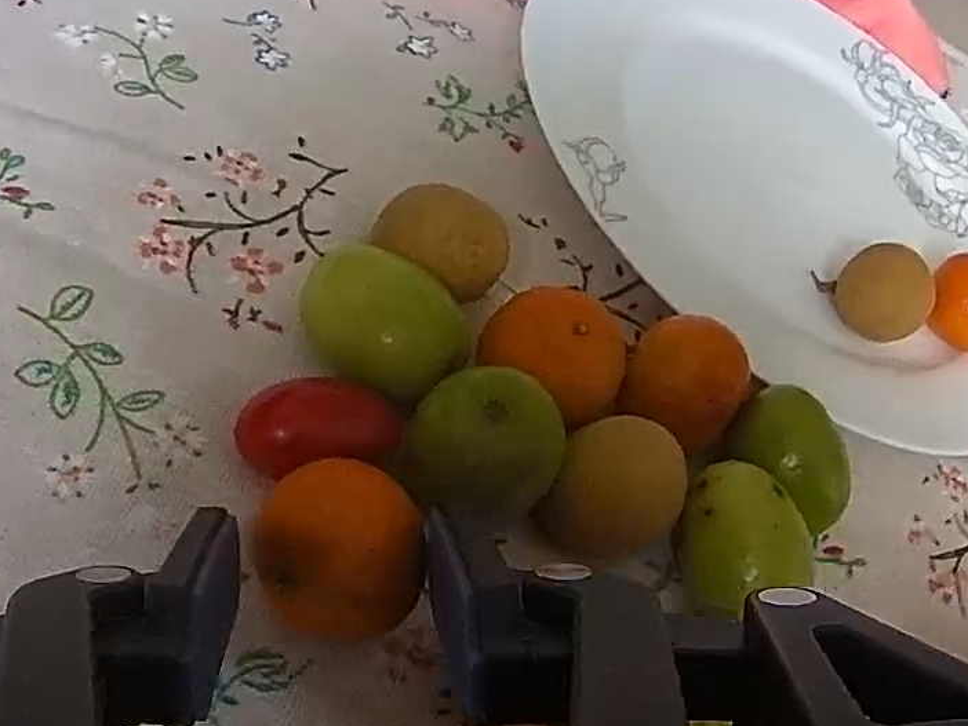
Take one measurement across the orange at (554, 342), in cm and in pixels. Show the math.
Real size ≈ 3.0 cm
Endpoints: (502, 304), (617, 389)
Size in the image = √((617 - 502)² + (389 - 304)²) = 143 px
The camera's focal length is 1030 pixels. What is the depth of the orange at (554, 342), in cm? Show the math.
Depth = focal length · real size / size in the image = 1030 · 3.0 / 143 = 21.6 cm
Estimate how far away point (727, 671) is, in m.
0.092
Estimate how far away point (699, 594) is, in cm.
19.0
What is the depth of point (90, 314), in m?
0.205
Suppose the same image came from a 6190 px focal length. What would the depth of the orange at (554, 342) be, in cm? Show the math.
Depth = focal length · real size / size in the image = 6190 · 3.0 / 143 = 129.9 cm
